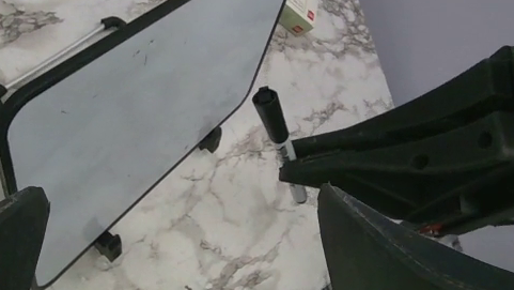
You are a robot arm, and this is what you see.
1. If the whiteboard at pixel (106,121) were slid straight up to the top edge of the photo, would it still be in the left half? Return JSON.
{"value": "yes"}
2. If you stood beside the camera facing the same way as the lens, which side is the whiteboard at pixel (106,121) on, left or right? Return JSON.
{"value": "left"}
